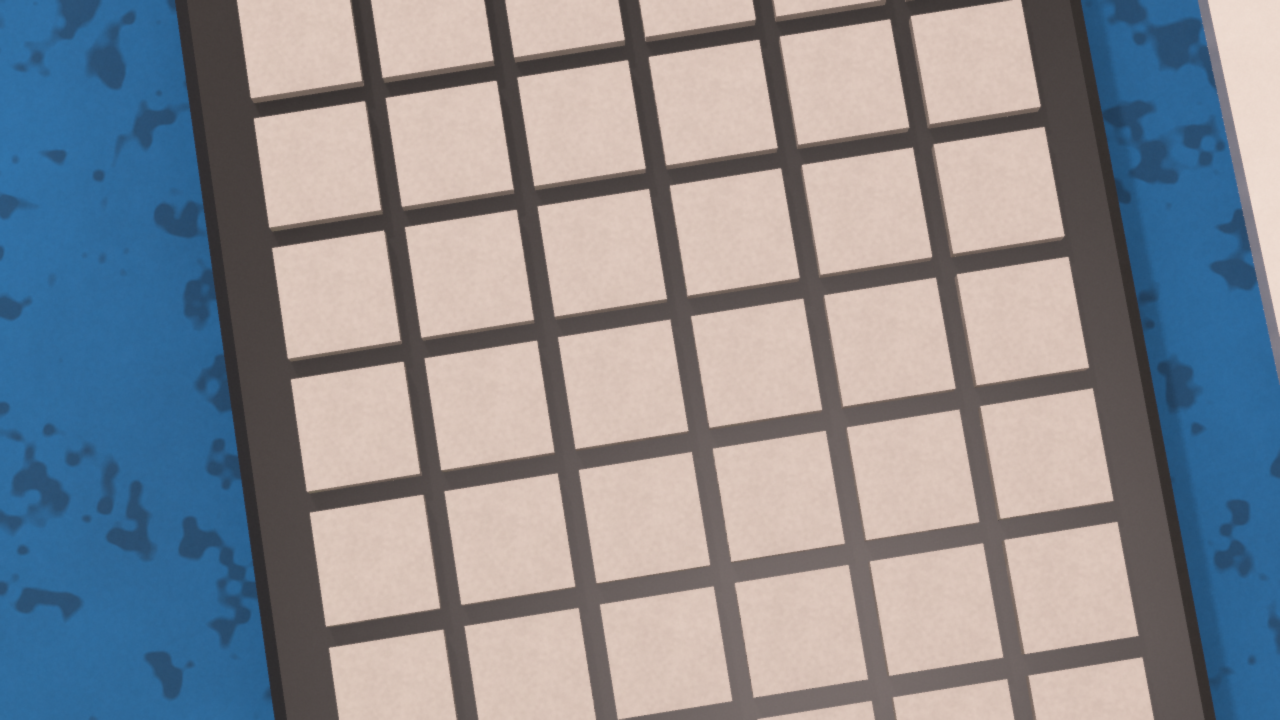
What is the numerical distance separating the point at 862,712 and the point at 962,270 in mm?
64

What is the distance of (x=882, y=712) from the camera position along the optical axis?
37.2cm

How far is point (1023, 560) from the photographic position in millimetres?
372

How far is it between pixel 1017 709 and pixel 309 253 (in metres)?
0.118

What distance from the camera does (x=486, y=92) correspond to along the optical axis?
1.251 feet

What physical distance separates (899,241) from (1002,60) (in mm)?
30

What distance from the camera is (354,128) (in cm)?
38.1

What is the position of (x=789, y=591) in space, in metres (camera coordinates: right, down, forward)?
(0.021, 0.032, 0.371)

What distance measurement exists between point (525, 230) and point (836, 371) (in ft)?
0.160

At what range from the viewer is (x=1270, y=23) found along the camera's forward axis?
39.4 cm

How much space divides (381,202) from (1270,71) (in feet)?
0.432

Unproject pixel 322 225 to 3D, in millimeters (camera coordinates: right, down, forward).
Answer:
(-45, -19, 382)

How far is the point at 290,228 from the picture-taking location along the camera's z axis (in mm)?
381

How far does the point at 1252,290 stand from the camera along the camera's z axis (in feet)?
1.293

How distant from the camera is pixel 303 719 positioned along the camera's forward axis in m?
0.372

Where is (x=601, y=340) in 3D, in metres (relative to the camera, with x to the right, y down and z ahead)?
(-0.005, -0.003, 0.376)

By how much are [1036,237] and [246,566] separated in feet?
0.405

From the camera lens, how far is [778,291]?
0.380m
